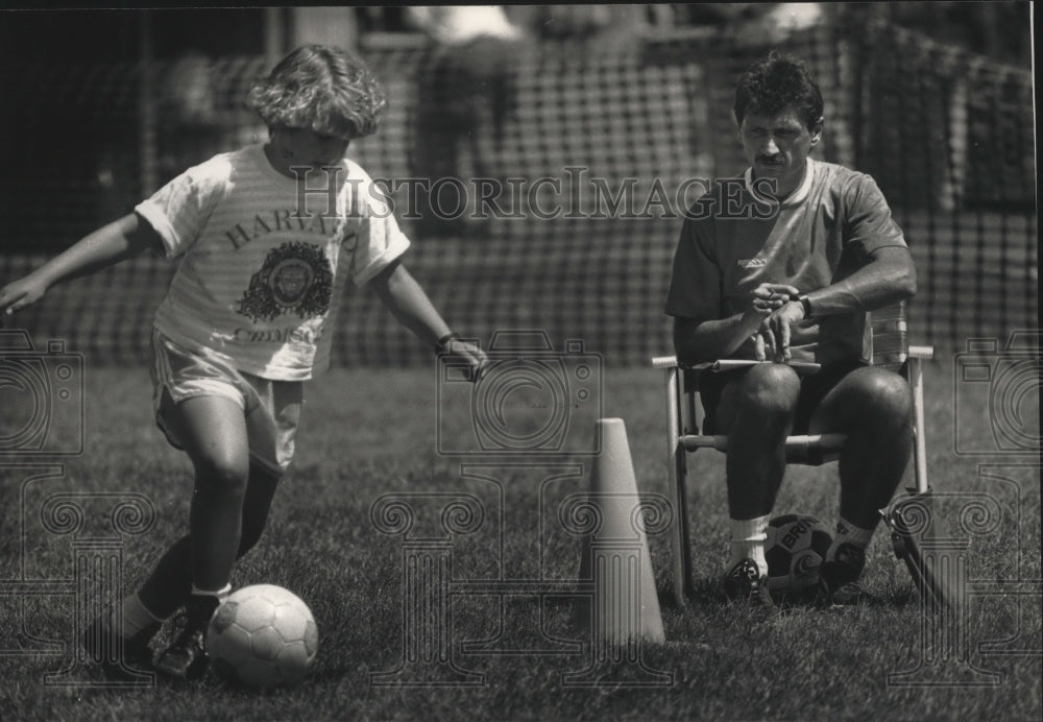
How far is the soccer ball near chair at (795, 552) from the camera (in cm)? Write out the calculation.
Endpoints: (792, 514), (792, 602)
Actual size ~ 28.3 cm
Size in the image = 602 - 514 = 88 px
Focal length ~ 3200 px
Depth = focal length * actual size / size in the image = 3200 * 28.3 / 88 = 1029.1 cm
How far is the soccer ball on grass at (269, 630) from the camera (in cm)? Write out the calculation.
Endpoints: (206, 638), (319, 638)
Actual size ~ 28.7 cm
Size in the image = 319 - 206 = 113 px
Depth = focal length * actual size / size in the image = 3200 * 28.7 / 113 = 812.7 cm
